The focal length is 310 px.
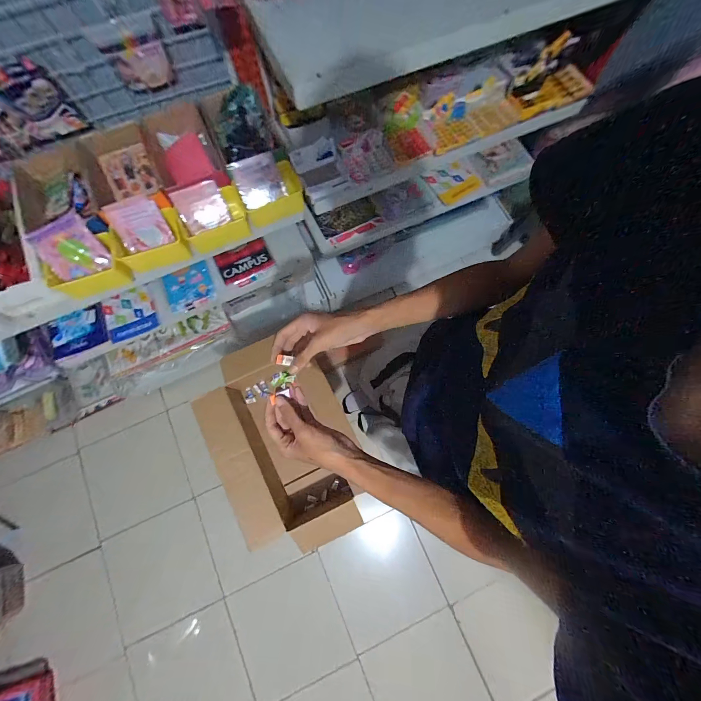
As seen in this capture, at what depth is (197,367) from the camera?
131.9 centimetres

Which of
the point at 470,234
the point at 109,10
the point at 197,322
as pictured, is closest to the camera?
the point at 109,10

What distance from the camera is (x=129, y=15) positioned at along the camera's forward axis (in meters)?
0.623

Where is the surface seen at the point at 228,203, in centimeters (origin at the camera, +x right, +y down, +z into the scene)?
(-30.8, -37.0, 77.3)

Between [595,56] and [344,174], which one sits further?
[595,56]

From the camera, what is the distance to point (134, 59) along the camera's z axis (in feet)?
2.264

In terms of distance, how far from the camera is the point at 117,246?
734 mm

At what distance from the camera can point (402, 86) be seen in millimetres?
846

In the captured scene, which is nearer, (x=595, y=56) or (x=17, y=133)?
(x=17, y=133)

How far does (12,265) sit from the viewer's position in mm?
719

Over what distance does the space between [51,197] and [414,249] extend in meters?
1.213

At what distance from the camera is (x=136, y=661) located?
4.511ft

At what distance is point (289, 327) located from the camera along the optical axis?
1.481 ft

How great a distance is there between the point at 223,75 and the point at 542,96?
0.919 m

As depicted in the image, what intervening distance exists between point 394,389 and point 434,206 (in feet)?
2.756

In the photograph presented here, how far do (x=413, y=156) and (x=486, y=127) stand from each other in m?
0.243

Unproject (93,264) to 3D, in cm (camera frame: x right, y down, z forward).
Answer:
(-60.9, -20.3, 72.7)

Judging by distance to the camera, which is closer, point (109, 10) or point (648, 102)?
point (109, 10)

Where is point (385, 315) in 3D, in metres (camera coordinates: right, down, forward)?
(0.051, -0.051, 0.448)

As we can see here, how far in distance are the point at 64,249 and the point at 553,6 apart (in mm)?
1188

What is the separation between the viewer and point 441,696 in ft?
3.956

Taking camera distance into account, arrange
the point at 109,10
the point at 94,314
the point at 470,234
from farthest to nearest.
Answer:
the point at 470,234, the point at 94,314, the point at 109,10

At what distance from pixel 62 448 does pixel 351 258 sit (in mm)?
1502
